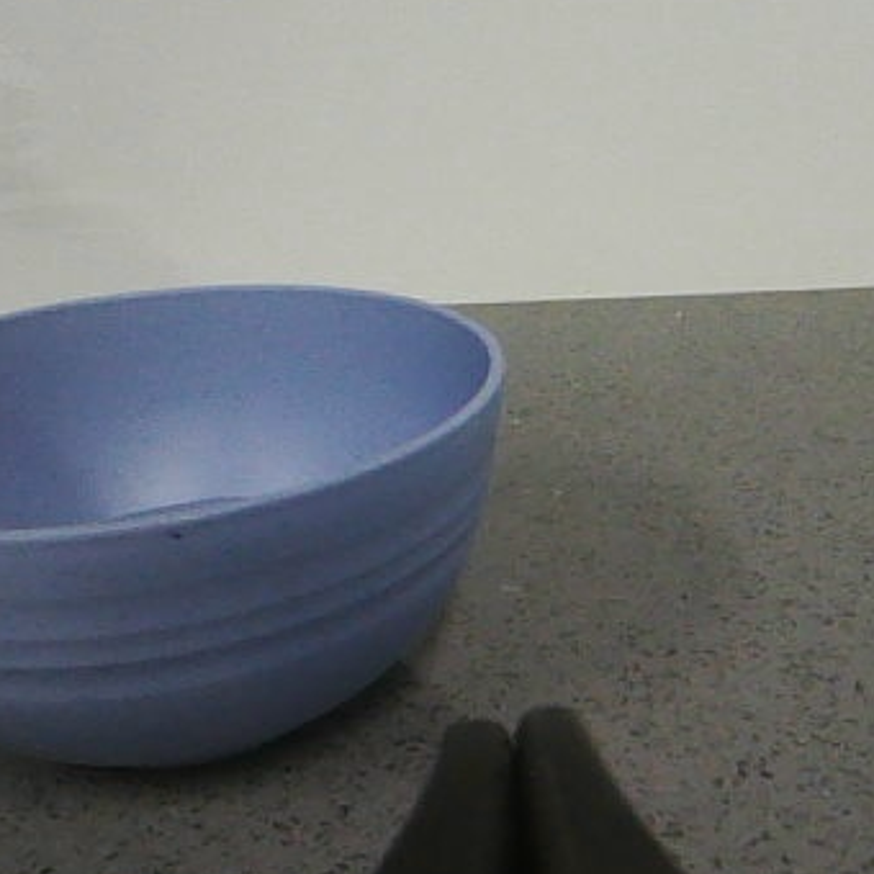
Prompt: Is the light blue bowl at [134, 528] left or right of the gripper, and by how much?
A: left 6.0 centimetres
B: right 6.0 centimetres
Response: A

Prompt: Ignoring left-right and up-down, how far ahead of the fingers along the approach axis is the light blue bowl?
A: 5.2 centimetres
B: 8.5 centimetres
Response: B

